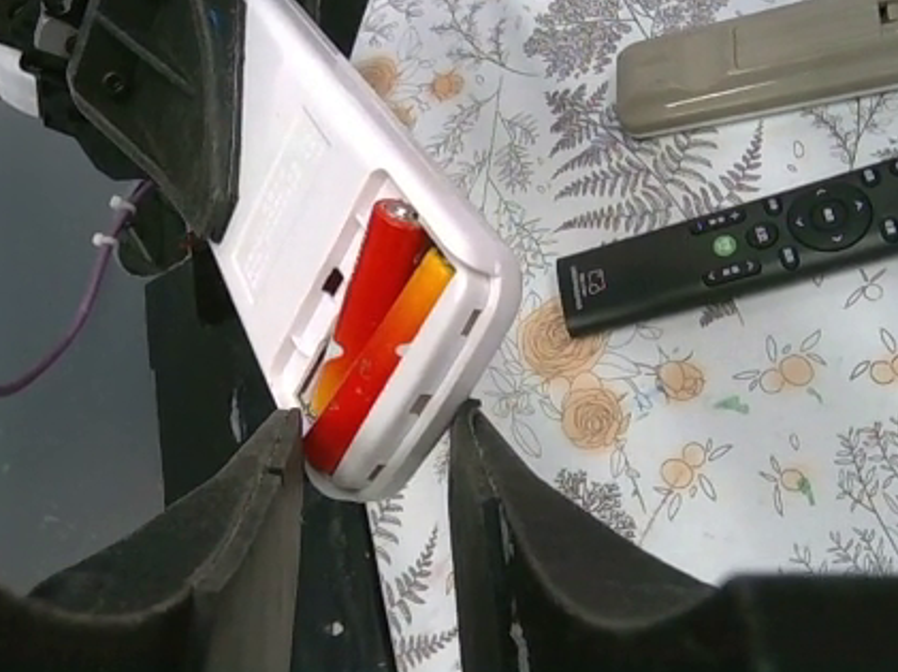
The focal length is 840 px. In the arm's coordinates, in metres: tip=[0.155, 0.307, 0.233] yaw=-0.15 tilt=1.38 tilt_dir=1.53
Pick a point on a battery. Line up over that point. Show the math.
Battery: at (335, 425)
Going straight down, the gripper lands at: (379, 424)
Gap right in the image ≈ -0.003 m
Gap up in the image ≈ -0.002 m
Image right, in the arm's axes = (cos(yaw), sin(yaw)) = (cos(-0.15), sin(-0.15)) = (0.989, -0.149)
Image up, in the arm's axes = (-sin(yaw), cos(yaw)) = (0.149, 0.989)
Move = gap right × image right + gap up × image up = -0.003 × (0.989, -0.149) + (-0.002) × (0.149, 0.989) = (-0.003, -0.002) m
Target = tip + move = (0.155, 0.307) + (-0.003, -0.002) = (0.152, 0.305) m
Length of the move = √((-0.003)² + (-0.002)²) = 0.004 m
Lined up to begin with (within 0.02 m)? 0.004 < 0.02, so yes
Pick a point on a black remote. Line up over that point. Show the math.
Black remote: at (858, 216)
Going straight down, the gripper lands at: (379, 424)
Gap right in the image ≈ 0.099 m
Gap up in the image ≈ 0.131 m
Image right, in the arm's axes = (cos(yaw), sin(yaw)) = (cos(-0.15), sin(-0.15)) = (0.989, -0.149)
Image up, in the arm's axes = (-sin(yaw), cos(yaw)) = (0.149, 0.989)
Move = gap right × image right + gap up × image up = 0.099 × (0.989, -0.149) + 0.131 × (0.149, 0.989) = (0.117, 0.115) m
Target = tip + move = (0.155, 0.307) + (0.117, 0.115) = (0.272, 0.422) m
Length of the move = √(0.117² + 0.115²) = 0.164 m
Lined up to begin with (within 0.02 m)? 0.164 ≥ 0.02, so no
